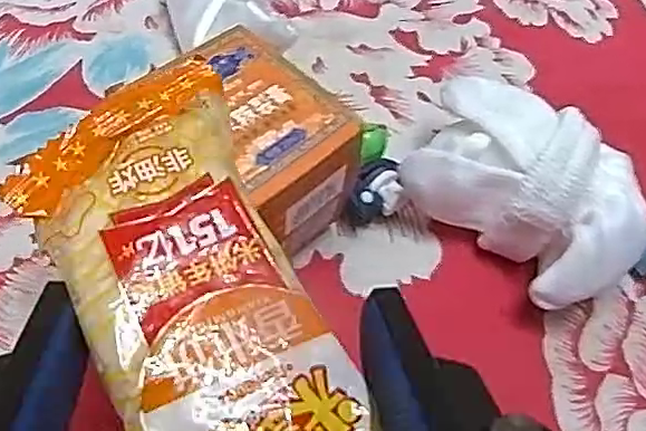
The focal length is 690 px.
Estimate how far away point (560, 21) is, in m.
0.299
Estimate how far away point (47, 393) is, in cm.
8.9
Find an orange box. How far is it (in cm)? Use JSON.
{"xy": [298, 134], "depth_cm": 16.4}
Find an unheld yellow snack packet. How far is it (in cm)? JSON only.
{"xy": [242, 406], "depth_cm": 9.5}
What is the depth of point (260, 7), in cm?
22.2
